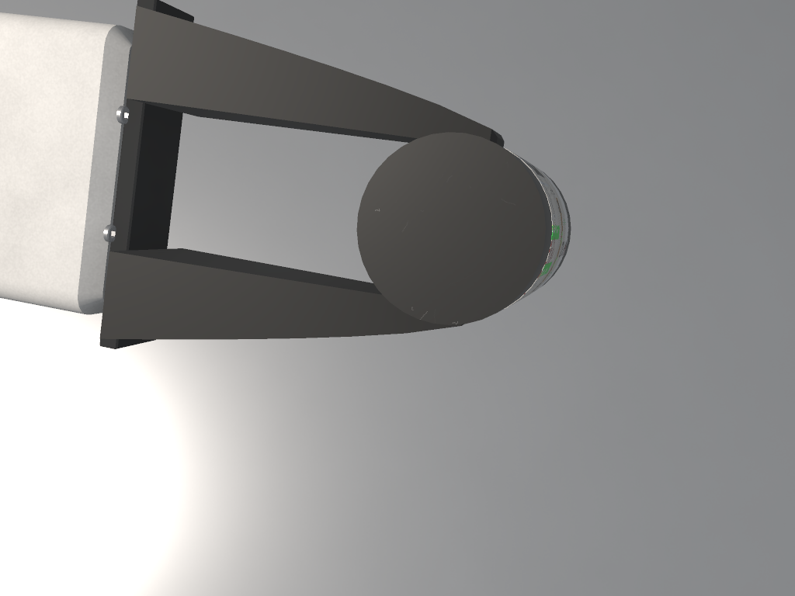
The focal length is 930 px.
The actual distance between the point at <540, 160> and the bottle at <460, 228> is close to 25.9 centimetres.
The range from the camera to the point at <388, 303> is 25.0 centimetres.
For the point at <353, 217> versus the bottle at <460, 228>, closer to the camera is the bottle at <460, 228>.
